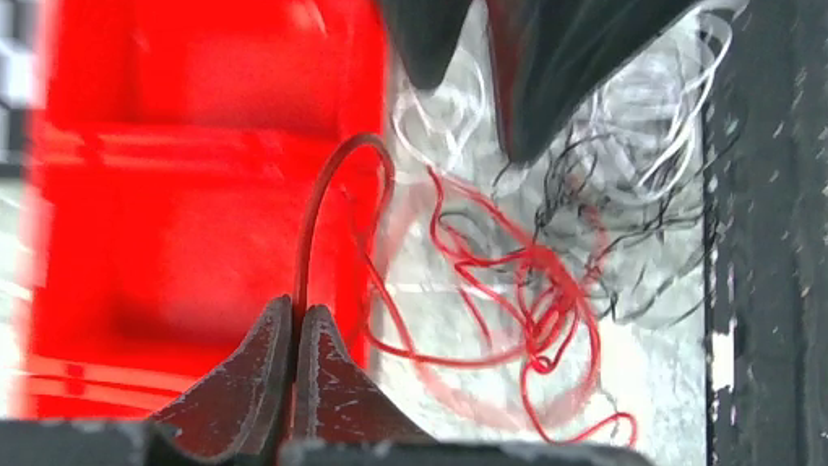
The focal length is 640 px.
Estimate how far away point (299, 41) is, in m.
0.39
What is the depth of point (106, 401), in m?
0.33
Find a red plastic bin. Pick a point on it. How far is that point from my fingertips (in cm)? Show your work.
Where the fingertips would meet: at (303, 318), depth ≈ 14.9 cm
Red plastic bin: at (213, 43), depth ≈ 39.8 cm
Ahead = object depth − fingertip depth = 39.8 − 14.9 = 24.9 cm
Right of the fingertips ≈ -6.7 cm
Down from the fingertips ≈ -14.3 cm
Distance = √(ahead² + right² + down²) = √(24.9² + (-6.7)² + (-14.3)²) = 29.5 cm
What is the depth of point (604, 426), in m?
0.35
